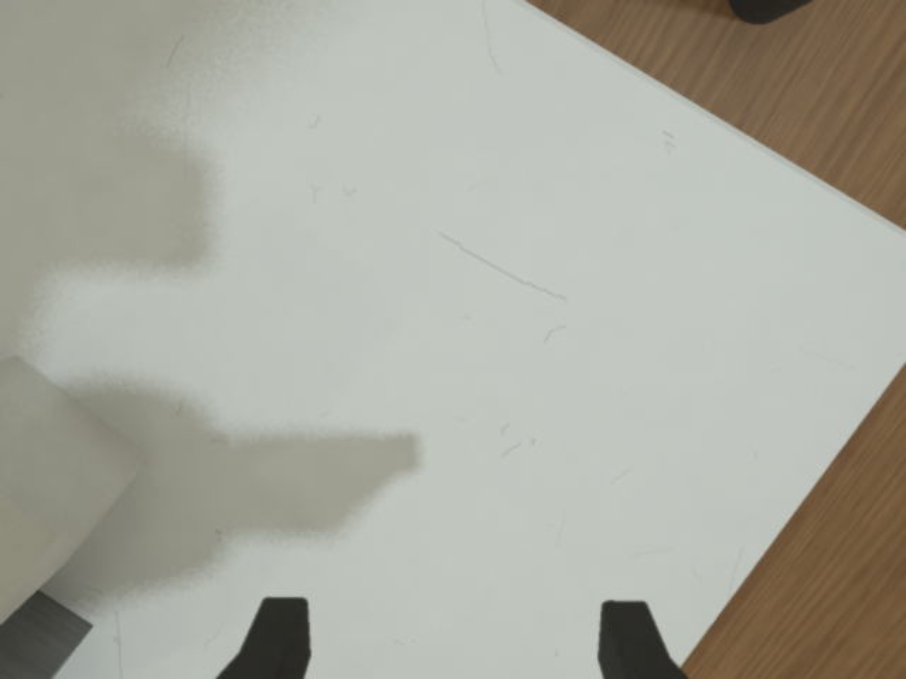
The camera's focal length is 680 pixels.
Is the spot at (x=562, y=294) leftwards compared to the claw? No.
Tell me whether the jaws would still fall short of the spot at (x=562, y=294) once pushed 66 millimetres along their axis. Yes.
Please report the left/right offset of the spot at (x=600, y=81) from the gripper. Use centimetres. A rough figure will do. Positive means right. 4
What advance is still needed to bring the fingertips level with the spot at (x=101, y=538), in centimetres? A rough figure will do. 9
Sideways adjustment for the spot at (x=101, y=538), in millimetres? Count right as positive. -104
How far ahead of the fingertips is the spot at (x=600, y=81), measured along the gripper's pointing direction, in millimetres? 88
